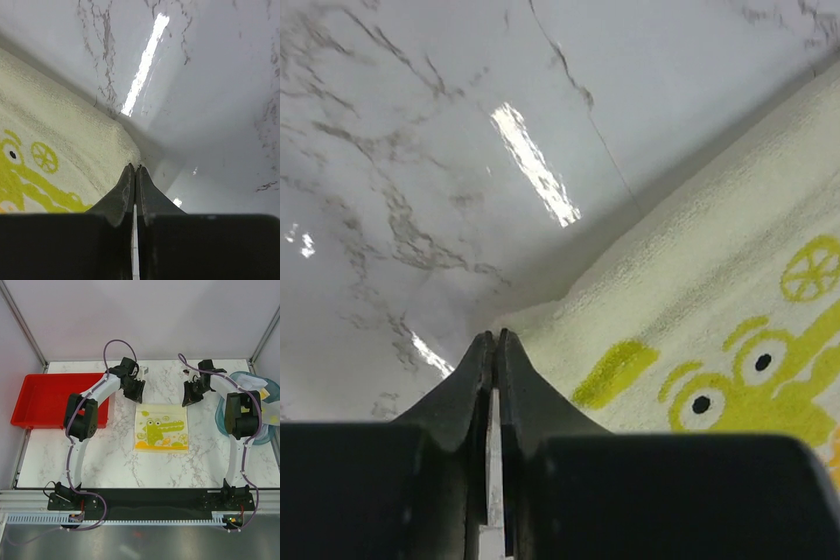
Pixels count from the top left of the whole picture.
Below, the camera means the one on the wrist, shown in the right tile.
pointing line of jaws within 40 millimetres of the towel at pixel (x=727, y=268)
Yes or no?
no

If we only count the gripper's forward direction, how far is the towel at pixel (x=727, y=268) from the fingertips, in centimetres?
About 4.0 centimetres.

